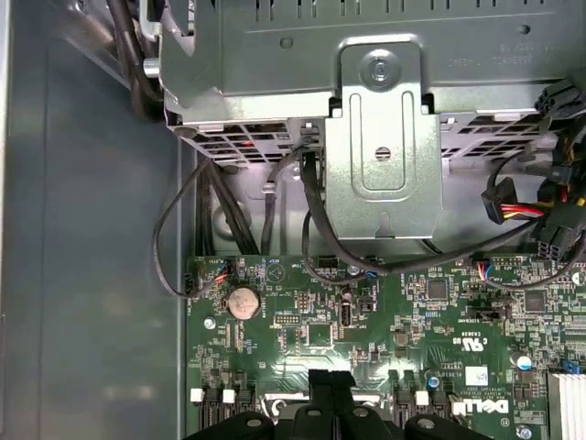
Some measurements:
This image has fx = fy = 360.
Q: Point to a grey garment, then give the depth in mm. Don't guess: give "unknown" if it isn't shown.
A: unknown
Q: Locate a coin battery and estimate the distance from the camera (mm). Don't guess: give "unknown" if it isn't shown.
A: (243, 301), 232 mm
